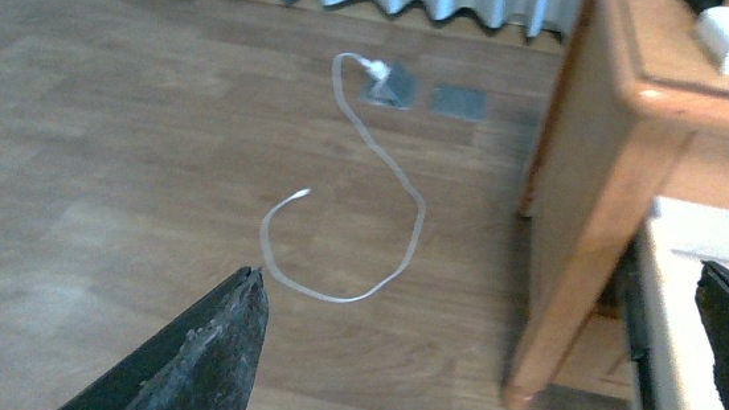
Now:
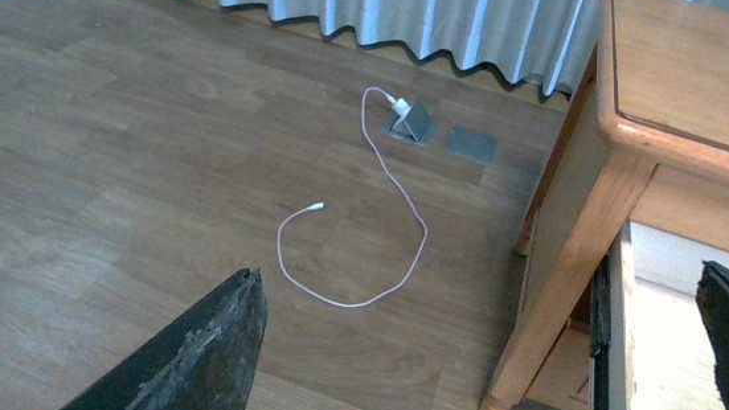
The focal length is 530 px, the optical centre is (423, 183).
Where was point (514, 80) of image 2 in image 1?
[495, 23]
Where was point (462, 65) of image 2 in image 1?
[438, 14]
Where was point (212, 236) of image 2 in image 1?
[191, 242]
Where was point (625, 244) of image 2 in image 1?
[655, 223]
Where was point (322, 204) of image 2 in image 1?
[306, 190]
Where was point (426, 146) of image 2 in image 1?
[410, 109]
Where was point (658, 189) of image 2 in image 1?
[694, 159]
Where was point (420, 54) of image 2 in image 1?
[390, 8]
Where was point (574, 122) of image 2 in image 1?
[572, 69]
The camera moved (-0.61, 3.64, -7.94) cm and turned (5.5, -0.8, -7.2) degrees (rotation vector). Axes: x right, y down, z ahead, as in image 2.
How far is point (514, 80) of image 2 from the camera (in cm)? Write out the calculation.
In image 1: (495, 23)
Lens distortion: small
Without the rotation = (495, 23) rotated by (-5.5, 0.8, 7.2) degrees = (517, 87)
Shift in y = 87 − 80 = 7 px, too small to triangulate
Depth by eye ≈ 153.9 cm
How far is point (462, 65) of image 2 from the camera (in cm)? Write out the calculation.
In image 1: (438, 14)
Lens distortion: small
Without the rotation = (438, 14) rotated by (-5.5, 0.8, 7.2) degrees = (462, 72)
Shift in y = 72 − 65 = 7 px, too small to triangulate
Depth by eye ≈ 154.8 cm
